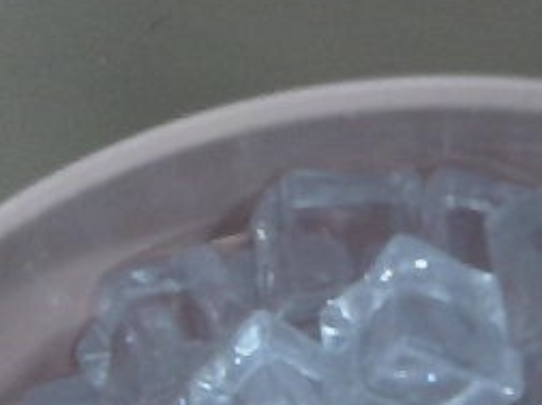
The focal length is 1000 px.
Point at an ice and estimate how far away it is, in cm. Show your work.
Position in the image: (416, 335)
Edge pixels: (341, 360), (503, 311)
Size in pixels = √((503 - 341)² + (360 - 311)²) = 169 px
Actual size ≈ 2.6 cm
Depth = focal length · actual size / size in pixels = 1000 · 2.6 / 169 = 15.4 cm
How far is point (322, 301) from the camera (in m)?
0.156
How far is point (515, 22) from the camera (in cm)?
20.5
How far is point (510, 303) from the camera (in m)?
0.152
